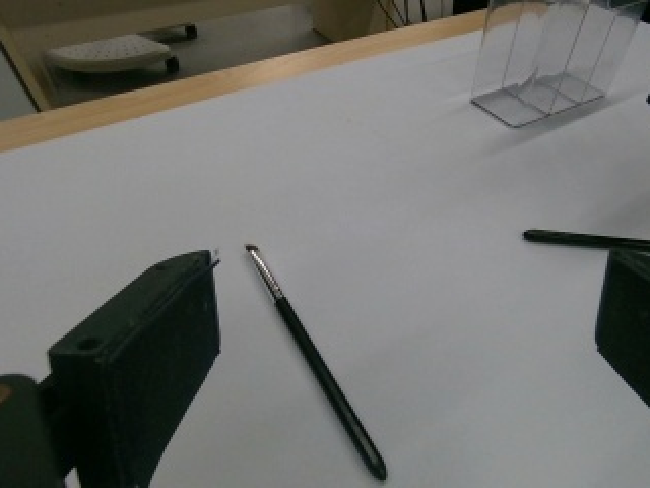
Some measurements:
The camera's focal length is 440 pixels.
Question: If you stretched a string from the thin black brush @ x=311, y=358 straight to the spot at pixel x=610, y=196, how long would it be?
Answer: 24.1 cm

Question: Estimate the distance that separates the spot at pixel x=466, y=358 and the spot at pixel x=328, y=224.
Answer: 12.1 cm

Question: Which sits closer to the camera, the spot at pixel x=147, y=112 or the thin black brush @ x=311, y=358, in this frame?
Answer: the thin black brush @ x=311, y=358

